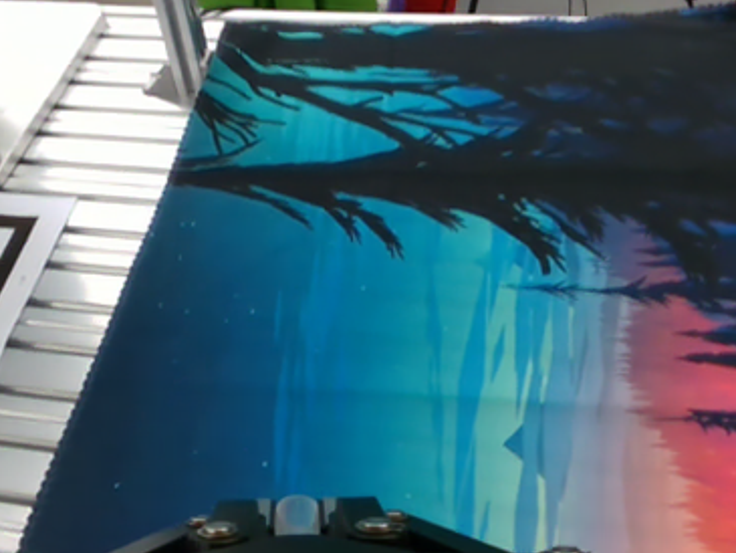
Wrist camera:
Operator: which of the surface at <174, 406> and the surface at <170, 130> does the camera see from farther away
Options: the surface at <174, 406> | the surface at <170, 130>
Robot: the surface at <170, 130>
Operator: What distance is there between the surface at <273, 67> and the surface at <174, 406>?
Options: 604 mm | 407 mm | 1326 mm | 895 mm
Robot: 407 mm
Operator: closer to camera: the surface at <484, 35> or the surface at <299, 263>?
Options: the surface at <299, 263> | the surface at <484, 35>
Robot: the surface at <299, 263>
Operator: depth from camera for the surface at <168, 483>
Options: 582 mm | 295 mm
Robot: 582 mm
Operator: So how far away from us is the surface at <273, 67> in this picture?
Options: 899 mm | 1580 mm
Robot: 899 mm
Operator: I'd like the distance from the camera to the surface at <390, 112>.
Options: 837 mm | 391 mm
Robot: 837 mm
